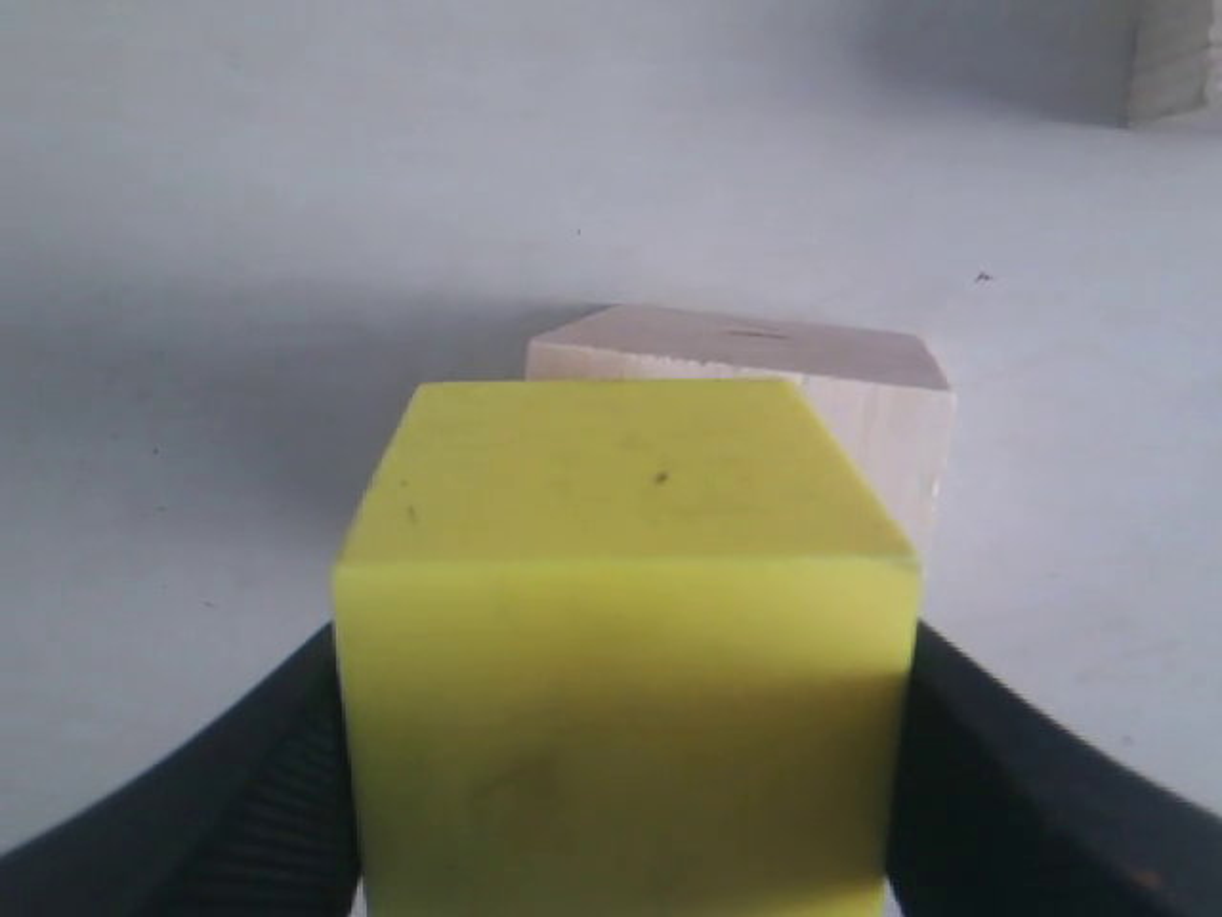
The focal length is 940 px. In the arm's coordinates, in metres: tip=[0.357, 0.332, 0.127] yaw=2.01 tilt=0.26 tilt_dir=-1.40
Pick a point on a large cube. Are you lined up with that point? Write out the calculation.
Large cube: at (842, 383)
Going straight down, the gripper lands at: (619, 685)
Offset right in the picture ~ 0.025 m
Offset up in the picture ~ 0.026 m
Picture right, in the arm's axes = (cos(yaw), sin(yaw)) = (cos(2.01), sin(2.01)) = (-0.425, 0.905)
Picture up, in the arm's axes = (-sin(yaw), cos(yaw)) = (-0.905, -0.425)
Move = offset right * picture right + offset up * picture up = 0.025 * (-0.425, 0.905) + 0.026 * (-0.905, -0.425) = (-0.034, 0.012) m
Target = tip + move = (0.357, 0.332) + (-0.034, 0.012) = (0.323, 0.344) m
Length of the move = sqrt((-0.034)**2 + 0.012**2) = 0.036 m
Lined up (within 0.02 m)? 0.036 >= 0.02, so no
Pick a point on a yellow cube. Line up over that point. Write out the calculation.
Yellow cube: at (623, 650)
Going straight down, the gripper lands at: (619, 685)
Offset right in the picture ~ 0.006 m
Offset up in the picture ~ 0.020 m
Picture right, in the arm's axes = (cos(yaw), sin(yaw)) = (cos(2.01), sin(2.01)) = (-0.425, 0.905)
Picture up, in the arm's axes = (-sin(yaw), cos(yaw)) = (-0.905, -0.425)
Move = offset right * picture right + offset up * picture up = 0.006 * (-0.425, 0.905) + 0.020 * (-0.905, -0.425) = (-0.021, -0.003) m
Target = tip + move = (0.357, 0.332) + (-0.021, -0.003) = (0.336, 0.329) m
Length of the move = sqrt((-0.021)**2 + (-0.003)**2) = 0.021 m
Already lined up (within 0.02 m)? 0.021 >= 0.02, so no
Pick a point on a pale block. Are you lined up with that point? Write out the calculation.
Pale block: at (1177, 69)
Going straight down, the gripper lands at: (619, 685)
Offset right in the picture ~ 0.085 m
Offset up in the picture ~ 0.082 m
Picture right, in the arm's axes = (cos(yaw), sin(yaw)) = (cos(2.01), sin(2.01)) = (-0.425, 0.905)
Picture up, in the arm's axes = (-sin(yaw), cos(yaw)) = (-0.905, -0.425)
Move = offset right * picture right + offset up * picture up = 0.085 * (-0.425, 0.905) + 0.082 * (-0.905, -0.425) = (-0.110, 0.042) m
Target = tip + move = (0.357, 0.332) + (-0.110, 0.042) = (0.247, 0.374) m
Length of the move = sqrt((-0.110)**2 + 0.042**2) = 0.118 m
Lined up (within 0.02 m)? 0.118 >= 0.02, so no
